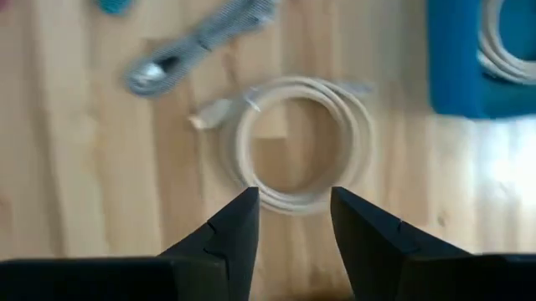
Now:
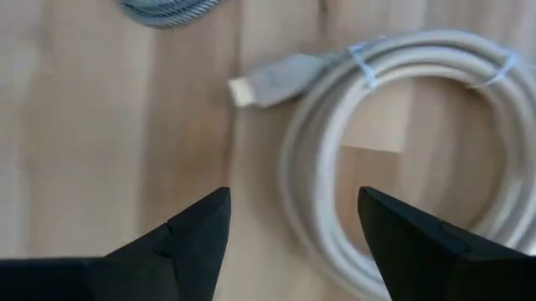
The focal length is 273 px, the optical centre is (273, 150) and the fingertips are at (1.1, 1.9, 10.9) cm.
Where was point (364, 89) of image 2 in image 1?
[256, 112]
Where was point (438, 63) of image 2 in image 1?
[291, 93]
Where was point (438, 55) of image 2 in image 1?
[289, 90]
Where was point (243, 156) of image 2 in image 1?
[205, 155]
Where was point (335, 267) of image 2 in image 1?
[266, 202]
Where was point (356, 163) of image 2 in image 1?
[262, 146]
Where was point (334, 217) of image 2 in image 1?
[254, 175]
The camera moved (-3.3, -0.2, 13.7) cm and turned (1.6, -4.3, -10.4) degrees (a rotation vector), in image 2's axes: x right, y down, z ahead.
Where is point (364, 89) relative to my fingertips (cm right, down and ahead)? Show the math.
In image 1: (256, 112)
Lens distortion: small
With the camera's turn undone = (256, 112) rotated by (-1.6, 4.3, 10.4) degrees = (283, 119)
Disparity in x = 283 - 364 = -81 px
Pixels from centre = 283 - 273 = 10 px
Depth = (focal length · move right - pixels from centre · move ahead) / disparity = (273 · (-3.3) - 10 · 13.7) / (-81) = (-900.9 - 137) / (-81) = -1037.9 / (-81) = 12.8 cm
Right of the camera = (x - centre x) · depth / focal length = (364 - 273) · 12.8 / 273 = 4.3 cm
Down from the camera = (y - centre y) · depth / focal length = (89 - 150) · 12.8 / 273 = -2.9 cm
Offset = (right, down, depth) - fingertips = (4.3, -2.9, 12.8) - (1.1, 1.9, 10.9) = (3.2, -4.8, 1.9) cm
Would closing now pinch that exact spot? no
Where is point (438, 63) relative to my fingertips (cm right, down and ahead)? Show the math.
In image 1: (291, 93)
Lens distortion: small
With the camera's turn undone = (291, 93) rotated by (-1.6, 4.3, 10.4) degrees = (321, 106)
Disparity in x = 321 - 438 = -117 px
Pixels from centre = 321 - 273 = 48 px
Depth = (focal length · move right - pixels from centre · move ahead) / disparity = (273 · (-3.3) - 48 · 13.7) / (-117) = (-900.9 - 657.6) / (-117) = -1558.5 / (-117) = 13.3 cm
Right of the camera = (x - centre x) · depth / focal length = (438 - 273) · 13.3 / 273 = 8.0 cm
Down from the camera = (y - centre y) · depth / focal length = (63 - 150) · 13.3 / 273 = -4.2 cm
Offset = (right, down, depth) - fingertips = (8.0, -4.2, 13.3) - (1.1, 1.9, 10.9) = (6.9, -6.1, 2.4) cm
Would closing now pinch that exact spot? no
